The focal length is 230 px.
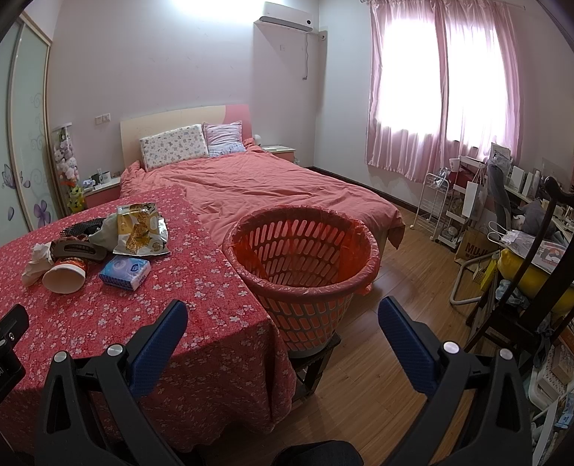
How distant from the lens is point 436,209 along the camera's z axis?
1.896 meters

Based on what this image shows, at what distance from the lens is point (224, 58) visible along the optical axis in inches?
74.92

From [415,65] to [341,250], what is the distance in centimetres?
232.2

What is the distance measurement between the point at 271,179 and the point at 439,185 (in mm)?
1333

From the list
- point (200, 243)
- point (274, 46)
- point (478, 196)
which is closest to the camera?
point (200, 243)

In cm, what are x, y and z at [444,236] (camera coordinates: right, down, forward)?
(134.5, 3.0, 161.8)

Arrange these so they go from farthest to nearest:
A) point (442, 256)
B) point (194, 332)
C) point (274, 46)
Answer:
point (274, 46), point (442, 256), point (194, 332)

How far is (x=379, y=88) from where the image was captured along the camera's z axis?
199.0 cm

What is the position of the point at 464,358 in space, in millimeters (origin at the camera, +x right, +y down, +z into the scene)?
(60, 42, 51)

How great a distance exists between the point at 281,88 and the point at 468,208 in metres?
2.447

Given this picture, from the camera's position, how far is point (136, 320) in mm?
206

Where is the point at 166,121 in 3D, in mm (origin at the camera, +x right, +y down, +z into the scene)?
(-1179, -1100, 1832)

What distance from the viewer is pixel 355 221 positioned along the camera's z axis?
16.84 inches

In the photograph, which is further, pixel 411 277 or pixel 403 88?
pixel 403 88

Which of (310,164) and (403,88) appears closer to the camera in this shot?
(403,88)

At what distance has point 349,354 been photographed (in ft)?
2.804

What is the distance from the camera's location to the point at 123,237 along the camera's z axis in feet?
0.963

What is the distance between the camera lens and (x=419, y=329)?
73mm

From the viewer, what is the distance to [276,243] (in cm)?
50.7

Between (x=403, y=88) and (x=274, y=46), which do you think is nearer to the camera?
(x=403, y=88)

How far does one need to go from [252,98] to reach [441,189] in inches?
86.51

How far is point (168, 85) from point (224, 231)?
1963 mm

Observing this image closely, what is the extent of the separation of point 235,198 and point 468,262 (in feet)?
5.382
